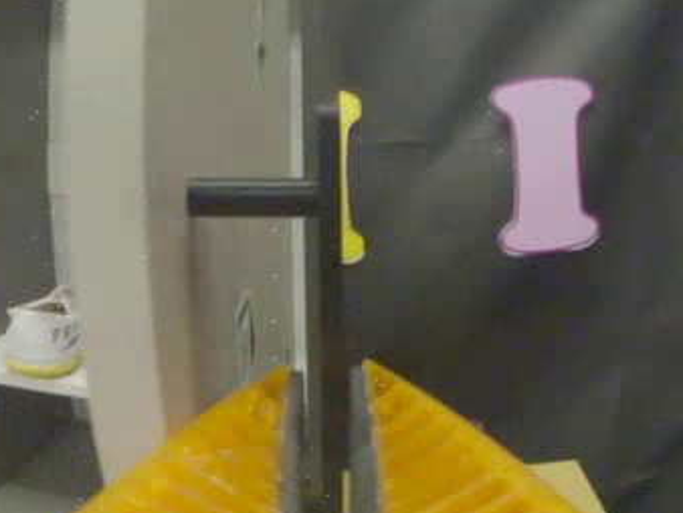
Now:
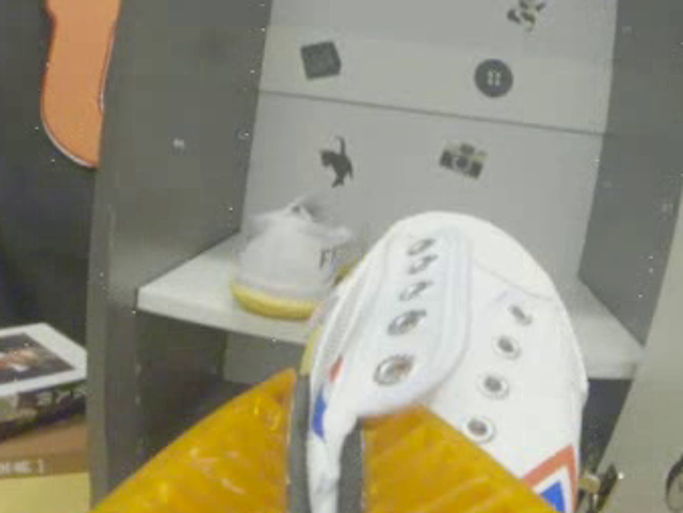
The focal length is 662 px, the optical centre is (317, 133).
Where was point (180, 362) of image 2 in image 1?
[22, 408]
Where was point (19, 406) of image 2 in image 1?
out of view
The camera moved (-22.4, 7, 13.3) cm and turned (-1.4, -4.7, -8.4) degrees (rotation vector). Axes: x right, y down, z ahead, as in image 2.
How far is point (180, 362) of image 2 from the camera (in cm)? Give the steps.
Same point in image 1: (22, 408)
Lens distortion: too large to triangulate
Depth ~ 53.3 cm
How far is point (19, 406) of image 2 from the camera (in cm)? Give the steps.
Same point in image 1: out of view, so can't triangulate
Depth ~ 56.9 cm
